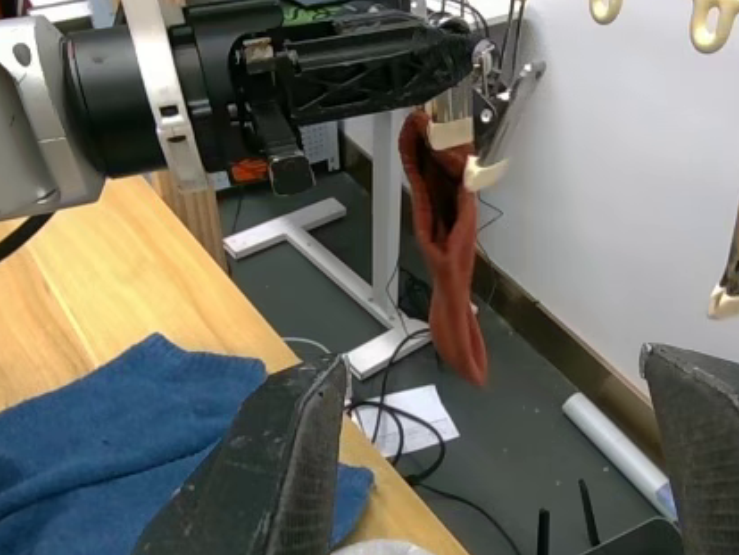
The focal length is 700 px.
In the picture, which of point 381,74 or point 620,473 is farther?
point 620,473

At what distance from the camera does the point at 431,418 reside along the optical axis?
1.13 meters

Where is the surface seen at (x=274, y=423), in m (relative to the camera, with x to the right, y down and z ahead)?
(-0.010, 0.016, 0.078)

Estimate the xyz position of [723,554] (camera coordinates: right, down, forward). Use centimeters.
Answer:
(4.0, 3.1, 7.4)

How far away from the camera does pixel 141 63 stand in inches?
9.00

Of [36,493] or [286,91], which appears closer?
[286,91]

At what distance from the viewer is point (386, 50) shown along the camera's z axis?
23.8 centimetres

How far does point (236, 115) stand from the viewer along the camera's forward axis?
0.791ft

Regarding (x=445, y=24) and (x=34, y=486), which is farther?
(x=34, y=486)

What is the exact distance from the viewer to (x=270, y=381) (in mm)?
90

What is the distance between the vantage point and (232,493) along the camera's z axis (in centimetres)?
6.9

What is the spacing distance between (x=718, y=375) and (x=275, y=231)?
1446 millimetres

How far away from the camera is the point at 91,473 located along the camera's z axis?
1.217 feet

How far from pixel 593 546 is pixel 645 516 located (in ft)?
0.33

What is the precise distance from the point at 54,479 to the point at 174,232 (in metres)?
0.25

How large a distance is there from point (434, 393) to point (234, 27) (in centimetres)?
98.7

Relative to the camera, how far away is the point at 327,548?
85 mm
